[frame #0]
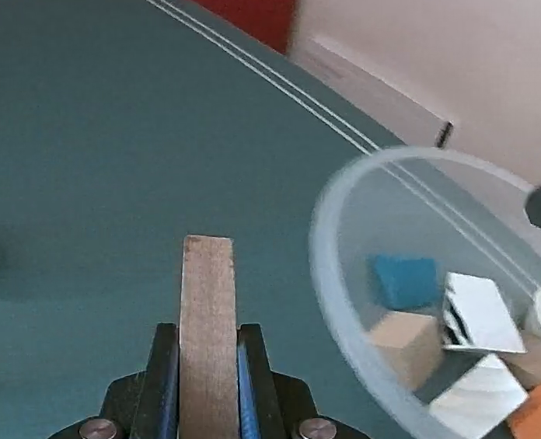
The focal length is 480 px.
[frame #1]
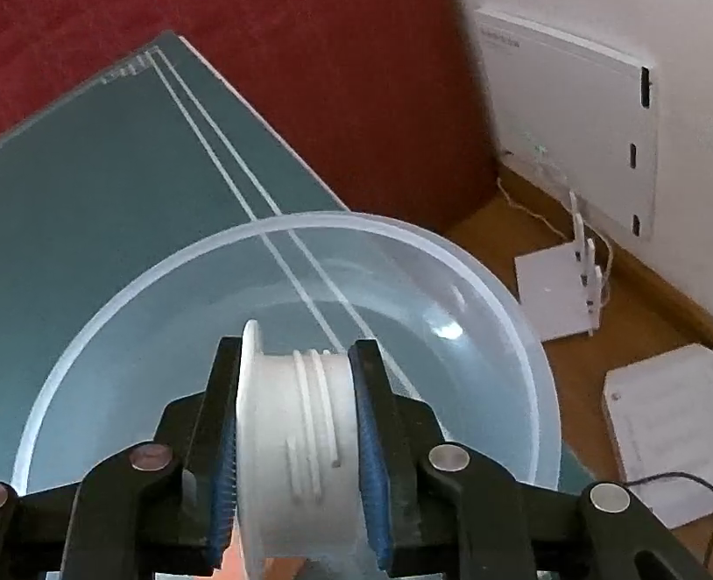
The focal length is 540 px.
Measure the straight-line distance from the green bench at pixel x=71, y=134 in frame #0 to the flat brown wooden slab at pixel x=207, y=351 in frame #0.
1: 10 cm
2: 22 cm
2
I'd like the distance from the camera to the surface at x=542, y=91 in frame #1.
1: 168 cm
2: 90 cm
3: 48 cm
2
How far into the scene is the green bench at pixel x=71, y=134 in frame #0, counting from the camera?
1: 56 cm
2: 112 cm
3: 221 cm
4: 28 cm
4
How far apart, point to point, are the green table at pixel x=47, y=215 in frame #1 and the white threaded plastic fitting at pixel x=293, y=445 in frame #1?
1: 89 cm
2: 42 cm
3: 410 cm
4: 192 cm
2
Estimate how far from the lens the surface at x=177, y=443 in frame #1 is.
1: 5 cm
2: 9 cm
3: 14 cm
2
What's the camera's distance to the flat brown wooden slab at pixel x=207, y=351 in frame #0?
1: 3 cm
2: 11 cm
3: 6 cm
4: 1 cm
2
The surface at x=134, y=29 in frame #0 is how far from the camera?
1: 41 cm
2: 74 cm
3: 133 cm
1
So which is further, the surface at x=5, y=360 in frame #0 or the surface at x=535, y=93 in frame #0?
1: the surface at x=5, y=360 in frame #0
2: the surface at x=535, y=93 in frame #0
2
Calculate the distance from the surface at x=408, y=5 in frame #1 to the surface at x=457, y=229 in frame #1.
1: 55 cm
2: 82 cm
1
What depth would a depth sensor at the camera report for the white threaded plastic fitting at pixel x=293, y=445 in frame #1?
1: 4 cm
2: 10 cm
2
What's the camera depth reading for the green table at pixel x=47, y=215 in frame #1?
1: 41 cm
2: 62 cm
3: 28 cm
1
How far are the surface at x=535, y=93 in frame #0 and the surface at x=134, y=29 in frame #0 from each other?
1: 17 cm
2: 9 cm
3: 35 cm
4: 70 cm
4
